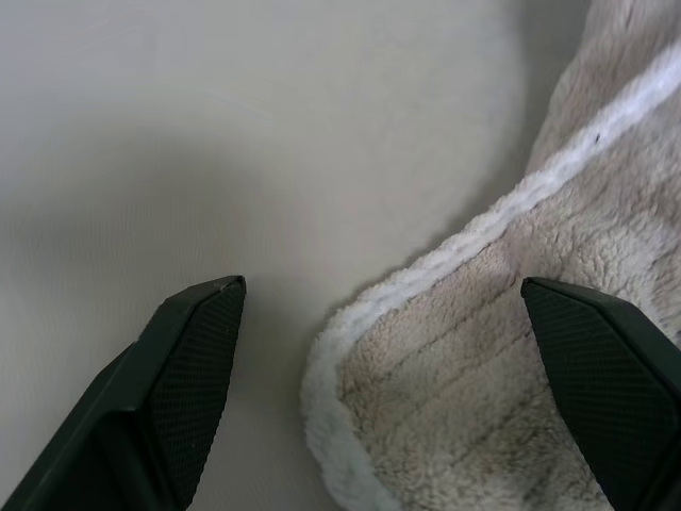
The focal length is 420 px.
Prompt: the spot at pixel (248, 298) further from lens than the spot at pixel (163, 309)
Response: yes

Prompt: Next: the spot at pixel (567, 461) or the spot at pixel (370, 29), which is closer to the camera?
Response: Of the spot at pixel (567, 461) and the spot at pixel (370, 29), the shallower in depth is the spot at pixel (567, 461).

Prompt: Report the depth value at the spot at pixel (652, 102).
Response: The spot at pixel (652, 102) has a depth from the camera of 97 mm.

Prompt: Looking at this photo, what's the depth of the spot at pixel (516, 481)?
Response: The spot at pixel (516, 481) appears at a camera distance of 82 mm.

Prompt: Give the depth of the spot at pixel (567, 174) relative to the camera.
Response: Looking through the camera, the spot at pixel (567, 174) is about 100 mm away.

